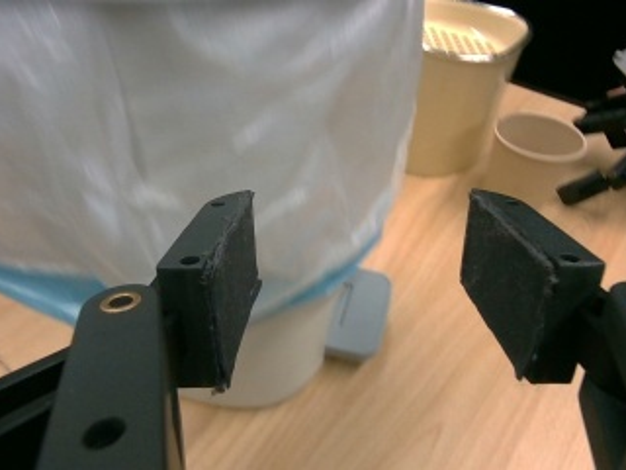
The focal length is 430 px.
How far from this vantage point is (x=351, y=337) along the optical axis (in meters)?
0.275

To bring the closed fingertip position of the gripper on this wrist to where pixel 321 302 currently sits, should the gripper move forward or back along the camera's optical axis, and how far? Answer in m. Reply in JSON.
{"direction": "forward", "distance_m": 0.108}

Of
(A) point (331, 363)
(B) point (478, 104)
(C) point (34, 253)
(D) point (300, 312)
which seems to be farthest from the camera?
(B) point (478, 104)

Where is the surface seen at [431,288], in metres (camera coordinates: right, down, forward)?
(0.096, 0.044, 0.341)

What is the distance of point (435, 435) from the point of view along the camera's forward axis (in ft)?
0.852

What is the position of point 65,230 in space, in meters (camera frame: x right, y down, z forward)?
(-0.079, -0.002, 0.140)

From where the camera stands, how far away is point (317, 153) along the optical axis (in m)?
0.144

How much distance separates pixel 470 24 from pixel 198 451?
451mm

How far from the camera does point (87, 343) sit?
0.064 metres

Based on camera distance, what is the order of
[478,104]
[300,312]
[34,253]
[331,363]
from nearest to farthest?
1. [34,253]
2. [300,312]
3. [331,363]
4. [478,104]

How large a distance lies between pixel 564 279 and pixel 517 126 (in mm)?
349

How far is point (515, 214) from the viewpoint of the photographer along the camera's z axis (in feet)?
0.297

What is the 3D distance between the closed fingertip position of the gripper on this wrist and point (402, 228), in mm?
285

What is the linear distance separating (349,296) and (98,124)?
20.8 centimetres

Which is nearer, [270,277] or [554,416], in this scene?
[270,277]

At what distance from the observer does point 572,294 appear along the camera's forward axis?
7.2 cm

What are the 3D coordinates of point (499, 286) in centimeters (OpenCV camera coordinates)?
(4.0, 1.1, 8.9)

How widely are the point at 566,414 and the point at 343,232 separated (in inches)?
8.58

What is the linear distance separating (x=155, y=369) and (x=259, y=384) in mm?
199

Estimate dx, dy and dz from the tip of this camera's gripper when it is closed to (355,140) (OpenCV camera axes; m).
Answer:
(0.000, -0.036, 0.041)

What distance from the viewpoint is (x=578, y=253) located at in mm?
73

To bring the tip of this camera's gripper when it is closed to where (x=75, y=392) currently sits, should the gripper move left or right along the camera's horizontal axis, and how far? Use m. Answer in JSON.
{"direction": "left", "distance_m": 0.046}

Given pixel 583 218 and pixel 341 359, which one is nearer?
pixel 341 359

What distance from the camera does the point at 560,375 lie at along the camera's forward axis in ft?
0.257

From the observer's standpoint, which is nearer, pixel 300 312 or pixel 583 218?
pixel 300 312

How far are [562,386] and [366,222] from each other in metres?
0.211

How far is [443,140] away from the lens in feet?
1.315
